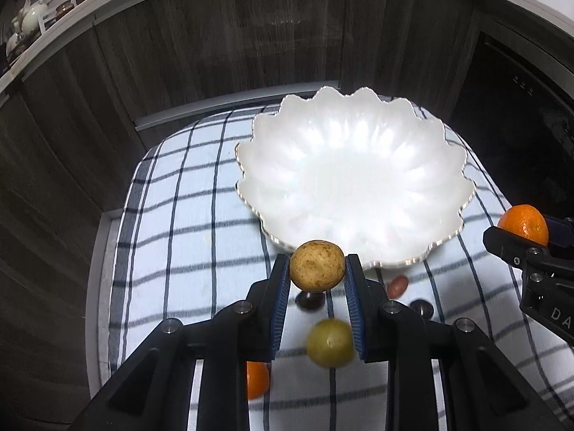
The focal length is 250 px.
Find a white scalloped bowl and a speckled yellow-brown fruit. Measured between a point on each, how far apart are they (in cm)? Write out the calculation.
White scalloped bowl: at (355, 174), depth: about 33.4 cm
Speckled yellow-brown fruit: at (317, 265), depth: about 10.8 cm
Offset in the image plane: about 8.2 cm
Depth offset = 33.4 - 10.8 = 22.6 cm
Straight-line distance = sqrt(offset in the image plane^2 + depth offset^2) = sqrt(8.2^2 + 22.6^2) = 24.0 cm
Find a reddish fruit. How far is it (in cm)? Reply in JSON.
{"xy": [399, 284], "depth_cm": 23.4}
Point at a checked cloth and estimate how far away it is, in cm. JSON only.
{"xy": [179, 206], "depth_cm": 29.9}
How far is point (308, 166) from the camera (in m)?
0.342
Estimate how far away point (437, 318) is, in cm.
22.0
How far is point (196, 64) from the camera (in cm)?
46.9
